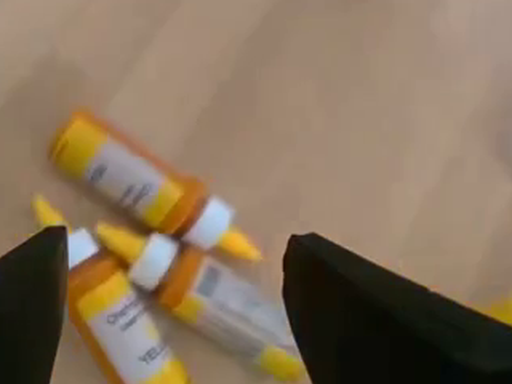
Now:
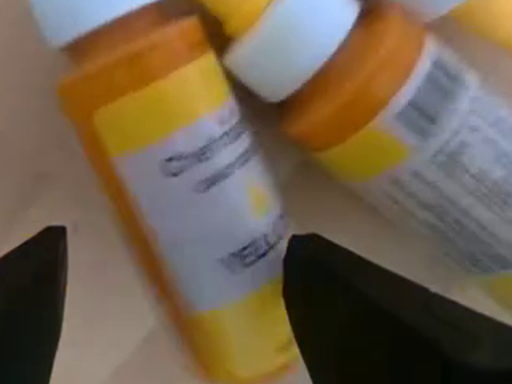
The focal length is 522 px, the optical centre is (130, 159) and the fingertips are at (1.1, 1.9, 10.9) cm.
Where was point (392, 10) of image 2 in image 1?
[190, 247]
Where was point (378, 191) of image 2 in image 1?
[198, 323]
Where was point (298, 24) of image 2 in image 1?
[153, 257]
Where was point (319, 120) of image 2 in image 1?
[168, 295]
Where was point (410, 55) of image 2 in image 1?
[198, 265]
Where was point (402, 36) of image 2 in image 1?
[194, 257]
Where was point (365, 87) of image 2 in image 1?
[183, 279]
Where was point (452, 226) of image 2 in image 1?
[231, 335]
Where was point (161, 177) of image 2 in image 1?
[107, 324]
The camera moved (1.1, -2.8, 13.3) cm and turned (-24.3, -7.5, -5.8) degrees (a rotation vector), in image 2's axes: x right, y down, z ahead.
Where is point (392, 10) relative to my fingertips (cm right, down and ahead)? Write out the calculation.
In image 1: (190, 247)
Lens distortion: small
With the camera's turn undone = (190, 247) rotated by (24.3, 7.5, 5.8) degrees = (265, 31)
Parallax in x = 265 − 392 = -127 px
Pixels from centre = 265 − 130 = 135 px
Depth = (focal length × move right − pixels from centre × move ahead) ÷ parallax = (522 × 1.1 − 135 × 13.3) ÷ (-127) = (574.2 − 1795.5) ÷ (-127) = -1221.3 ÷ (-127) = 9.6 cm
Right of the camera = (x − centre x) × depth ÷ focal length = (392 − 130) × 9.6 ÷ 522 = 4.8 cm
Down from the camera = (y − centre y) × depth ÷ focal length = (10 − 159) × 9.6 ÷ 522 = -2.7 cm
Offset = (right, down, depth) − fingertips = (4.8, -2.7, 9.6) − (1.1, 1.9, 10.9) = (3.7, -4.6, -1.3) cm
Would the fingertips close on that exact spot? no
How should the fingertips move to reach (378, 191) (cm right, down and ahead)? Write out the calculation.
In image 1: (198, 323)
Lens distortion: small
With the camera's turn undone = (198, 323) rotated by (24.3, 7.5, 5.8) degrees = (260, 107)
Parallax in x = 260 − 378 = -118 px
Pixels from centre = 260 − 130 = 130 px
Depth = (focal length × move right − pixels from centre × move ahead) ÷ parallax = (522 × 1.1 − 130 × 13.3) ÷ (-118) = (574.2 − 1729) ÷ (-118) = -1154.8 ÷ (-118) = 9.8 cm
Right of the camera = (x − centre x) × depth ÷ focal length = (378 − 130) × 9.8 ÷ 522 = 4.7 cm
Down from the camera = (y − centre y) × depth ÷ focal length = (191 − 159) × 9.8 ÷ 522 = 0.6 cm
Offset = (right, down, depth) − fingertips = (4.7, 0.6, 9.8) − (1.1, 1.9, 10.9) = (3.6, -1.3, -1.1) cm
Would the fingertips close on that exact spot? maybe
